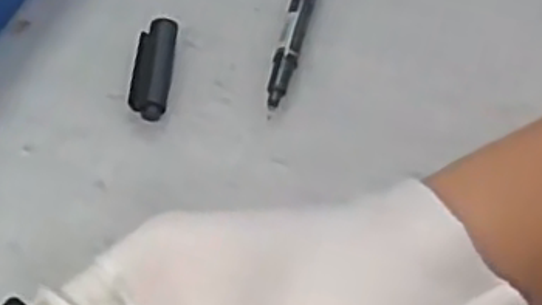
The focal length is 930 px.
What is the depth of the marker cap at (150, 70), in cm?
38.3
